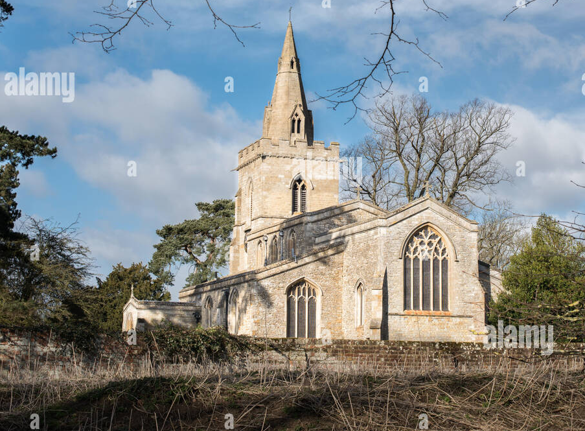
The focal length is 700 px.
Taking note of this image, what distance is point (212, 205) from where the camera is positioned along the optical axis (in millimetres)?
57641

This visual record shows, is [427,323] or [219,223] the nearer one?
[427,323]

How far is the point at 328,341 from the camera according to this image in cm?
1554

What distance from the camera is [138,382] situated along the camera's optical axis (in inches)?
343

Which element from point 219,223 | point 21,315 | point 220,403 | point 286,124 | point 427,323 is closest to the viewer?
point 220,403

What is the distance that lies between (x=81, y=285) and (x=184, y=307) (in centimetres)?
1371

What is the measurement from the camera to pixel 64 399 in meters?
8.49

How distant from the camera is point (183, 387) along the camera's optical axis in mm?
8516

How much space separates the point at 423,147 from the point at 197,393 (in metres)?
34.7

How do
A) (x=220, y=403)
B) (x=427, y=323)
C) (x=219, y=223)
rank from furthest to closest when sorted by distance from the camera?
(x=219, y=223) > (x=427, y=323) > (x=220, y=403)

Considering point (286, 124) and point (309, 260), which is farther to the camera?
point (286, 124)

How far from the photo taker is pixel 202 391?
334 inches

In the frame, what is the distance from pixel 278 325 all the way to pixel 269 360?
16459 mm

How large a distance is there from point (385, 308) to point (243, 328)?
674 cm

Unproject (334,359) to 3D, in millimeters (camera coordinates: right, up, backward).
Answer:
(899, -3053, -14916)

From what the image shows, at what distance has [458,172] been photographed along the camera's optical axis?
4040 centimetres

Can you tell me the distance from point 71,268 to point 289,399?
20528mm

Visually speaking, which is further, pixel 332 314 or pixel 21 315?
pixel 332 314

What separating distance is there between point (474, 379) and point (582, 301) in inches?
166

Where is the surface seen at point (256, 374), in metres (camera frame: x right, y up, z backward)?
(-0.51, -2.26, -10.06)

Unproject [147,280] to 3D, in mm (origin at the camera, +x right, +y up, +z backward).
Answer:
(-10153, -4529, -49779)

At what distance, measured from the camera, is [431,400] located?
838cm

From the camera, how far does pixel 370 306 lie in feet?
97.8
